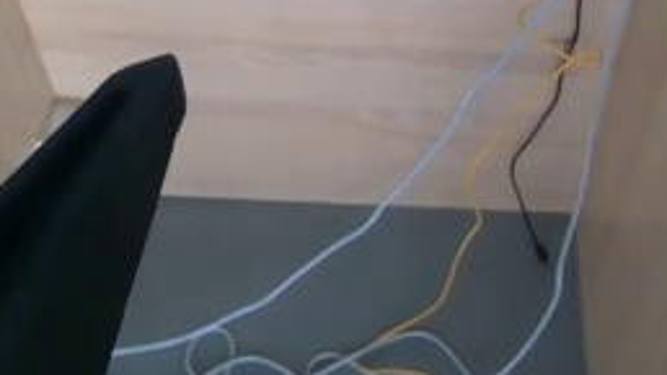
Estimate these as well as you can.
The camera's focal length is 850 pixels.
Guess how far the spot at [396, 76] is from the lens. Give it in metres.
Roughly 1.152 m from the viewpoint.

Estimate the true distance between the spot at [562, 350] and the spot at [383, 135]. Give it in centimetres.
That's roughly 38.8 cm.

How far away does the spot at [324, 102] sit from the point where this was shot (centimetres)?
Its depth is about 120.7 cm.

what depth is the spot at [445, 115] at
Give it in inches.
Depth: 47.0 in.

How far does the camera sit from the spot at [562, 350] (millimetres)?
1205 mm or so.

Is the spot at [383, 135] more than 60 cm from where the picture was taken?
yes

